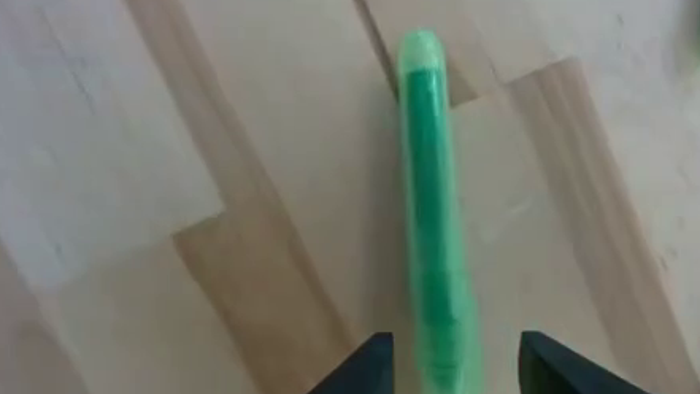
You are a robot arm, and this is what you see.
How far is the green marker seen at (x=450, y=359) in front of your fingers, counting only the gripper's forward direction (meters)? 0.013 m.
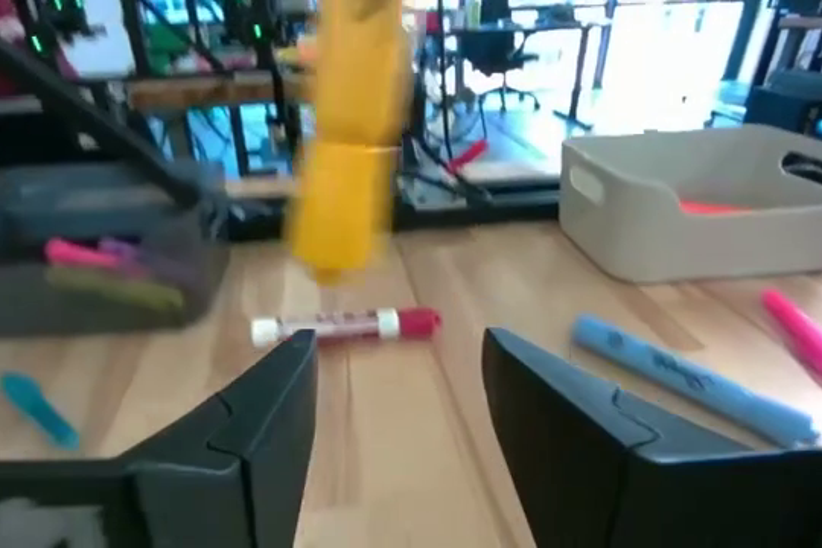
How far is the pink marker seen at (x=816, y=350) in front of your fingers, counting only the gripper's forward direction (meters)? 0.156 m.
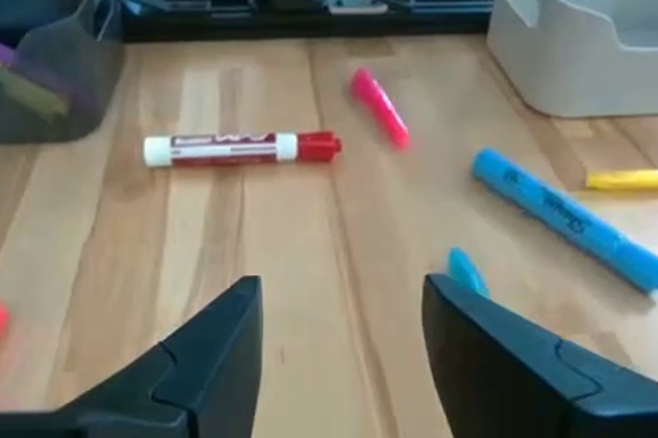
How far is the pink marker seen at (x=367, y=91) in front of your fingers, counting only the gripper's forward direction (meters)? 0.288 m.
